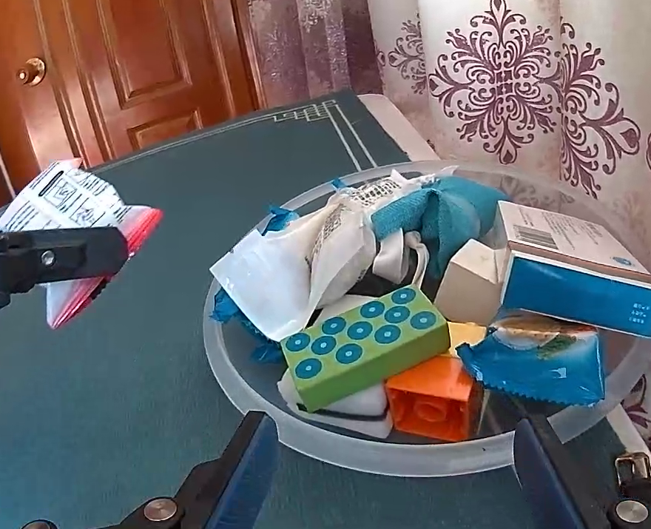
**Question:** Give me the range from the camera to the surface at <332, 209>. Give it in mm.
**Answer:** 234 mm

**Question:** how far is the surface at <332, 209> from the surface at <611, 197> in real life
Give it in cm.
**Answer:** 16.1 cm

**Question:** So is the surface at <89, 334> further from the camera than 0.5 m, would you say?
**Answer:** no

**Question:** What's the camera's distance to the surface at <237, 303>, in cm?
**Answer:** 19.9 cm

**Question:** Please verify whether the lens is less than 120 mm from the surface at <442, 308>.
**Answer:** no

